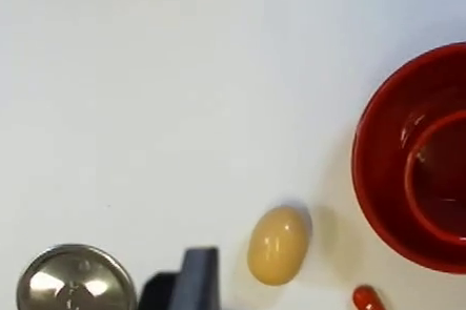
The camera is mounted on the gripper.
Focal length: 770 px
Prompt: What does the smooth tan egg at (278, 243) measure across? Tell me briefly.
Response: roughly 4.2 cm

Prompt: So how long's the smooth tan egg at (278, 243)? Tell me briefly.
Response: Best guess, 6.0 cm.

